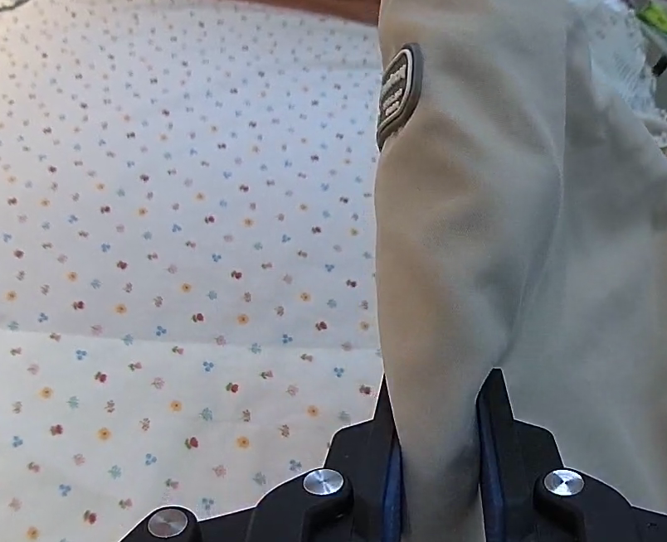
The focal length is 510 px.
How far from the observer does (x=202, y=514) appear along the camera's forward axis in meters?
0.240

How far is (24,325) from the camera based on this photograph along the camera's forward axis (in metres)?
0.278

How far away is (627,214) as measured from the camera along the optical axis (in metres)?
0.174

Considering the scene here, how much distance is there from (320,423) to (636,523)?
240 mm

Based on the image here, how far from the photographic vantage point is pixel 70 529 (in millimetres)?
215

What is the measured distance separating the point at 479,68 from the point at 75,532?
271 millimetres

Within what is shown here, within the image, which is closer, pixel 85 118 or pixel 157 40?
pixel 85 118

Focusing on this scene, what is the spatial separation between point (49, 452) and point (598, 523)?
0.273 meters

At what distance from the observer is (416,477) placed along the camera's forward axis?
0.304ft

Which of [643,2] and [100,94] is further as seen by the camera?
[643,2]

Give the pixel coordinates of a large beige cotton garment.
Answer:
[568, 256]

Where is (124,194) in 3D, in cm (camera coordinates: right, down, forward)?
(-15.9, -5.5, 35.8)

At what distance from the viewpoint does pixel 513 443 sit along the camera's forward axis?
3.29 inches

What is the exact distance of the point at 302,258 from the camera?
363 millimetres

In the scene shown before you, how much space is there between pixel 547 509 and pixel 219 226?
1.059ft

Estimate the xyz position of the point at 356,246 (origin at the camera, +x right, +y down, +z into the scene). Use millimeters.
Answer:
(17, -18, 381)

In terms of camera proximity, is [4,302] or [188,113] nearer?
[4,302]

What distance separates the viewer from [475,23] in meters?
0.117
